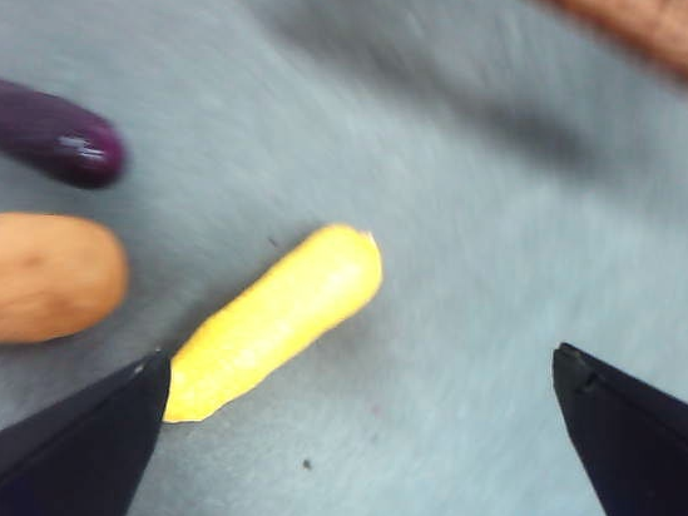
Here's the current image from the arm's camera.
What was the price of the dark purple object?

The photo does not reveal its price.

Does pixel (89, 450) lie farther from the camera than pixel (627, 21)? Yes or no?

No.

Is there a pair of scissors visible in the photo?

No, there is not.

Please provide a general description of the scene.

Several objects rest on a grey surface, including a yellow corn-like item, a glossy dark purple item and a rounded orange-brown item. Two dark gripper fingers extend in from the lower corners, and part of a brownish-orange object appears at the upper right. The image is somewhat blurry.

